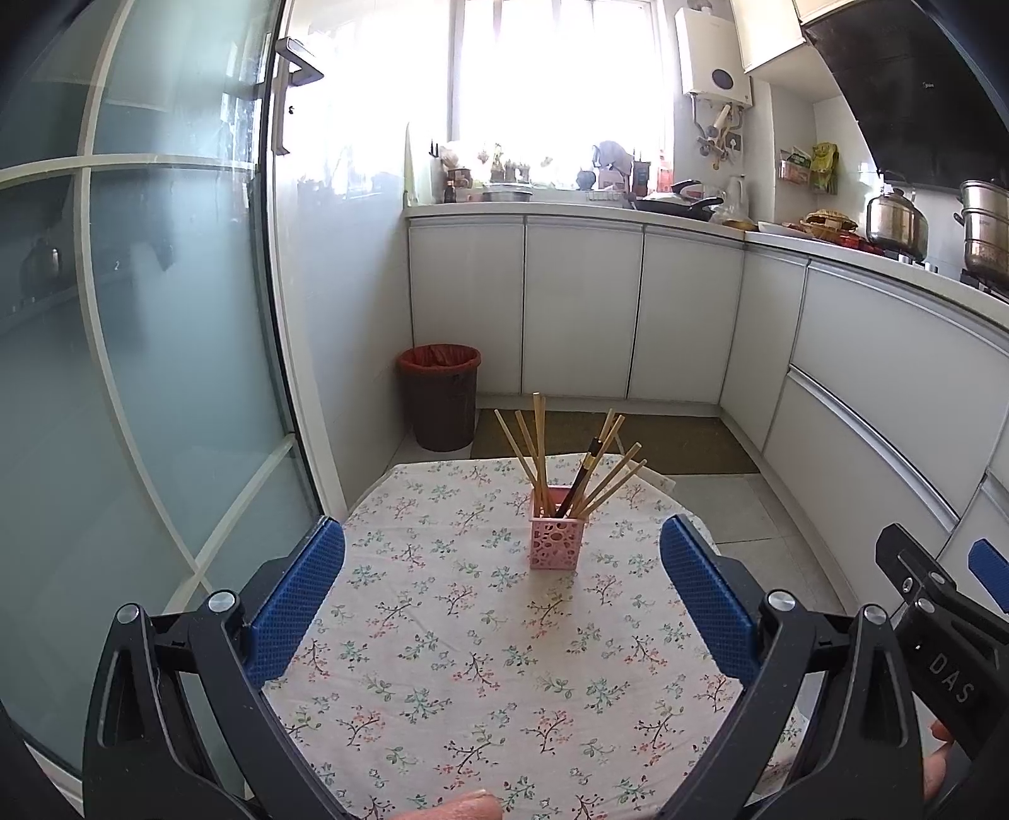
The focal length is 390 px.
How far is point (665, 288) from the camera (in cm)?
122.2
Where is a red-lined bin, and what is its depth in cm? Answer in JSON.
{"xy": [440, 395], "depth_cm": 116.0}
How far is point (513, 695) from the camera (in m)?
0.347
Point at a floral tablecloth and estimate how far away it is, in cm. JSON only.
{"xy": [442, 663], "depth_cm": 38.3}
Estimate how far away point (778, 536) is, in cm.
85.5
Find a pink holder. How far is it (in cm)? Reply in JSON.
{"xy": [555, 541], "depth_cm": 49.7}
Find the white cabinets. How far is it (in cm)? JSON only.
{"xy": [581, 310], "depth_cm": 128.6}
